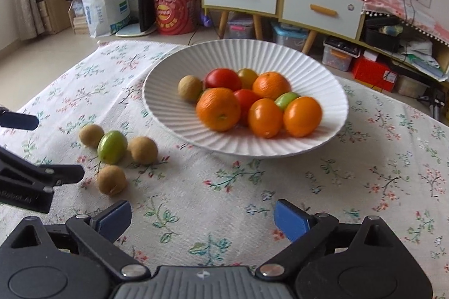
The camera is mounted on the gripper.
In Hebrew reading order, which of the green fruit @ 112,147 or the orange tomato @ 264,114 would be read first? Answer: the orange tomato
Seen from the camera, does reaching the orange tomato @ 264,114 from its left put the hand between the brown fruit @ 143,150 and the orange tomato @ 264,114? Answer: yes
